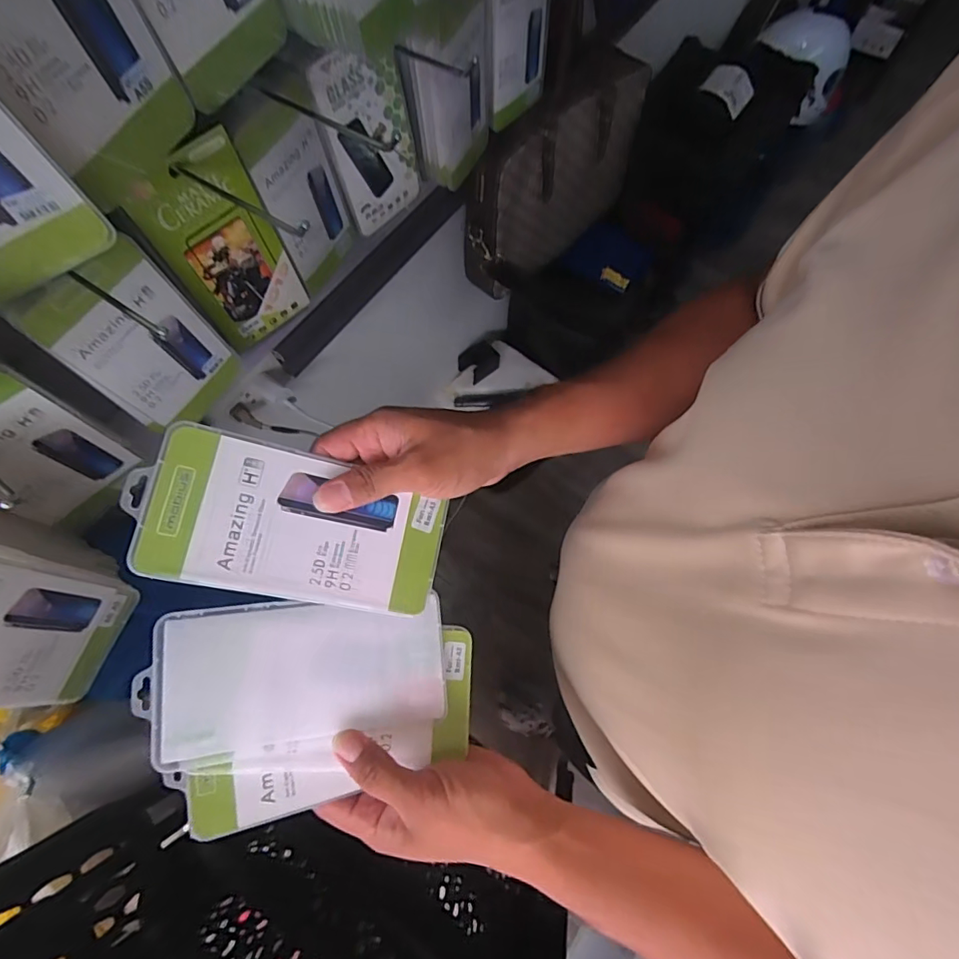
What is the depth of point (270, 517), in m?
0.32
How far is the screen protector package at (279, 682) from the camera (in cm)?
33.1
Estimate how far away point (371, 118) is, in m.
0.47
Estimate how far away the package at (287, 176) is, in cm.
44.2
